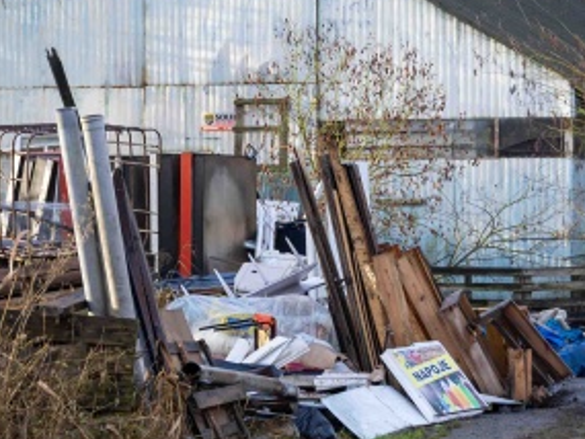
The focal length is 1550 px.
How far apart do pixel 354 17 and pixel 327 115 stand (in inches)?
63.9

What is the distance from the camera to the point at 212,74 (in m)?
24.4

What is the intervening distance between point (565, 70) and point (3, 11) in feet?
30.3

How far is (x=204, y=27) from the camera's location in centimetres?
2446

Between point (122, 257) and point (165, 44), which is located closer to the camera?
point (122, 257)

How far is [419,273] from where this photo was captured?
14.9 metres

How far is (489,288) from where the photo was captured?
21.2 m

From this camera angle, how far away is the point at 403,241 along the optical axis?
74.0ft

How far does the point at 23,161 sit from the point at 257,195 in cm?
356

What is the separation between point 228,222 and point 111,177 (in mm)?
8525

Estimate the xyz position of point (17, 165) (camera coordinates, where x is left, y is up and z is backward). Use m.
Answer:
(3.28, 0.65, -18.74)

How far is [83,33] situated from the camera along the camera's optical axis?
25.0 meters

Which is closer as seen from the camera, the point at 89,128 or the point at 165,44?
the point at 89,128

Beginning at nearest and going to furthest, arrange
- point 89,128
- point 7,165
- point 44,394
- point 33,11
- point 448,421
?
point 44,394 → point 89,128 → point 448,421 → point 7,165 → point 33,11

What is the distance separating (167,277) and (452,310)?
425cm

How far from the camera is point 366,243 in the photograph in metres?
14.5

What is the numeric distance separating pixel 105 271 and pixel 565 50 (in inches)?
564

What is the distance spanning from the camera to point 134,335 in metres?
10.0

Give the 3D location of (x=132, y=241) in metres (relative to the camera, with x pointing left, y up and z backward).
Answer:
(1.15, -0.15, -11.27)

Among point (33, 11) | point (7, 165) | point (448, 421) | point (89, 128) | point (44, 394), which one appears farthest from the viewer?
point (33, 11)

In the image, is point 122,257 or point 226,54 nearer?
point 122,257

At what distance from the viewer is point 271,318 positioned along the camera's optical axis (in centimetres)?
1435

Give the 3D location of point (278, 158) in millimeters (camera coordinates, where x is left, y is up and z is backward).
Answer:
(218, 926, -23805)
